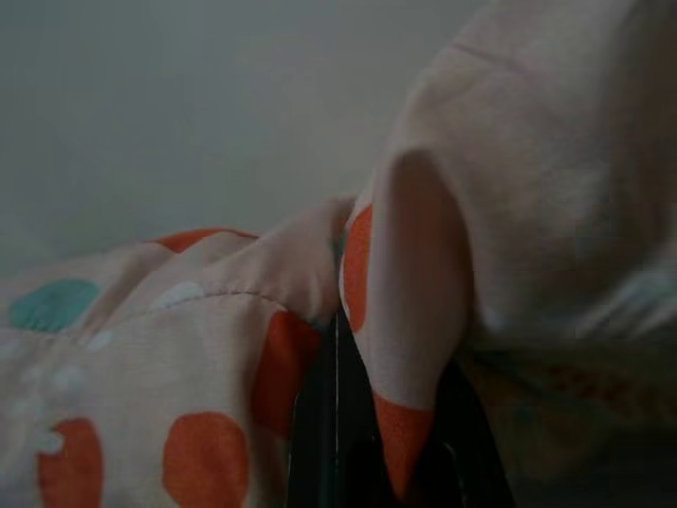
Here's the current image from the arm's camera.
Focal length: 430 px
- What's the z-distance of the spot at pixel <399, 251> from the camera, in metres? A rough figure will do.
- The depth is 0.06 metres.
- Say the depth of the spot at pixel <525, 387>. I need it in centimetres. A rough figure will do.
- Maybe 9 centimetres.
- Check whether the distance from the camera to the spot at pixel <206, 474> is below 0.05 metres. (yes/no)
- no
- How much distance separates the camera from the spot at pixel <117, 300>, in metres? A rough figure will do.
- Roughly 0.11 metres.
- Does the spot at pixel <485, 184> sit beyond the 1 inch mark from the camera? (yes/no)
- yes
